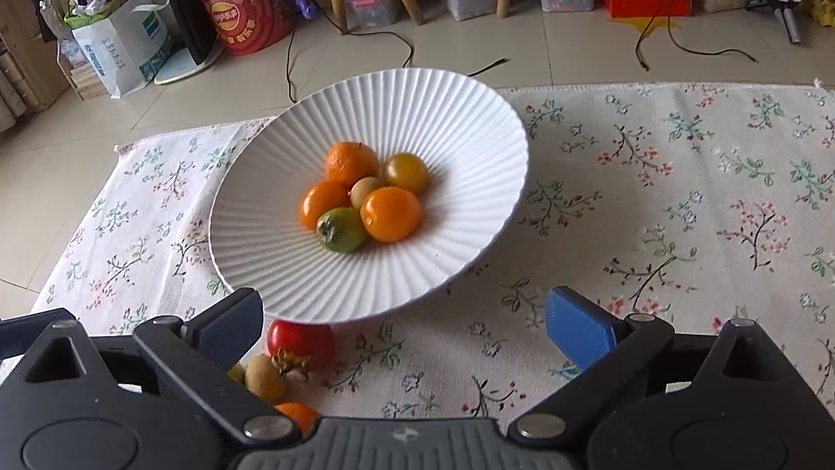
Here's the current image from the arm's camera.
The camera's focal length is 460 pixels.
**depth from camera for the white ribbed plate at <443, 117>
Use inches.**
12.5 inches or so.

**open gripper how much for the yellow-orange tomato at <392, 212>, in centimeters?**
It measures about 3.5 centimeters.

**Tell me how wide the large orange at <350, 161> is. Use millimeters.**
Looks like 36 millimeters.

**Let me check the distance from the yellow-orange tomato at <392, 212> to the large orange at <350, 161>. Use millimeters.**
Close to 55 millimeters.

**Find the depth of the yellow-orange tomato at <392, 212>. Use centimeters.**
It's 26.4 centimeters away.

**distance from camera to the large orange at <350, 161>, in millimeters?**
The camera is 300 millimeters from the large orange at <350, 161>.

